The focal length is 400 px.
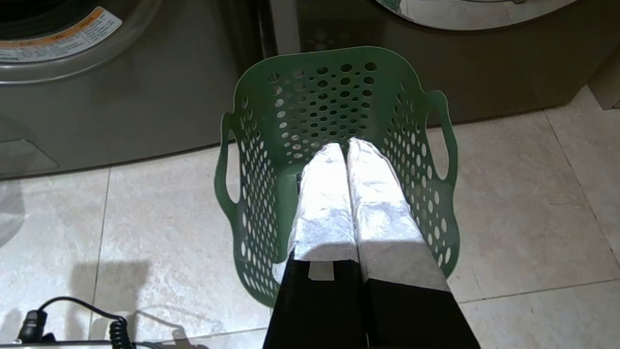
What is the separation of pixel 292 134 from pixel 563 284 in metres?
0.587

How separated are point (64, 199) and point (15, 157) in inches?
4.94

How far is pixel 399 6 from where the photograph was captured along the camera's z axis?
584 mm

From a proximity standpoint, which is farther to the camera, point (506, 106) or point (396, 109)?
point (506, 106)

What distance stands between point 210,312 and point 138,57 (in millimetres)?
463

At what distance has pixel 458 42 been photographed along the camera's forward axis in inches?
26.27

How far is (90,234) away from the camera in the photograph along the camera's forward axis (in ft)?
2.691

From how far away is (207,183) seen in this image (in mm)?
865

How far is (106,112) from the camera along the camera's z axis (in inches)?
28.82

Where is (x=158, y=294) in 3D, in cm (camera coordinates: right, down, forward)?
(-28.8, 22.7, 75.9)

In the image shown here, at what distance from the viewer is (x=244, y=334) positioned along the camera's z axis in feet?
2.360

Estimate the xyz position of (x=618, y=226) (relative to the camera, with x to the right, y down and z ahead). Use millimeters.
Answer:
(621, 105, 789)

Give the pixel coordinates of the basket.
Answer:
(262,207)

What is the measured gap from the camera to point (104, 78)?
661 mm

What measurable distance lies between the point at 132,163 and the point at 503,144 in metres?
0.828

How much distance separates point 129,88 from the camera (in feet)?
2.268

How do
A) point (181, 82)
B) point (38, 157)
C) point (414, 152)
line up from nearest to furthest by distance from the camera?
point (414, 152), point (181, 82), point (38, 157)
